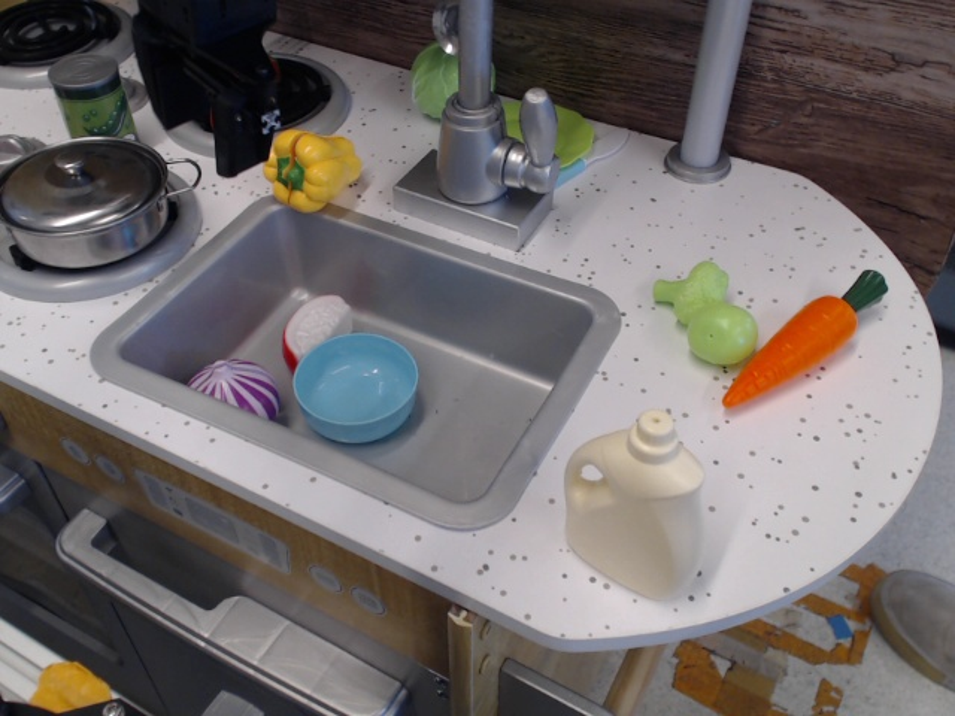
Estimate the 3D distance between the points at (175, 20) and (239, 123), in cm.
5.2
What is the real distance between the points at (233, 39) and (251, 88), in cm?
2.6
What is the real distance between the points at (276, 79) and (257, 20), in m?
0.043
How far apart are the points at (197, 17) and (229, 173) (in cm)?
8.0
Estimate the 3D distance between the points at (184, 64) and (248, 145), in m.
0.048
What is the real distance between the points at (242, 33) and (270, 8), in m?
0.019
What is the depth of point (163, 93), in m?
0.462
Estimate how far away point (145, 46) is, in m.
0.436
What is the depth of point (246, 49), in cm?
41.6
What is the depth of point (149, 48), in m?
0.438
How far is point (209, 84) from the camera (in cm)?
43.5
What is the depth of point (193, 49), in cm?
41.5
